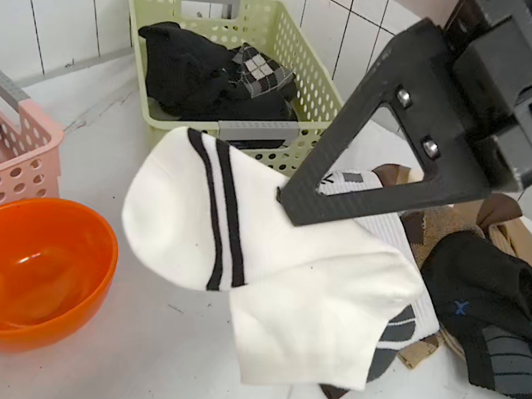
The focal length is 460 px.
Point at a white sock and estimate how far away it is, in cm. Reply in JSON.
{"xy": [318, 285], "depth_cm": 19.5}
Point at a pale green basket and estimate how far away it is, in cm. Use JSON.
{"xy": [264, 25], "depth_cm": 69.2}
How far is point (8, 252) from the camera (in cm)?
34.4
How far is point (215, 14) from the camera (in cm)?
65.2
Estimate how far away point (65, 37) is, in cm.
59.4
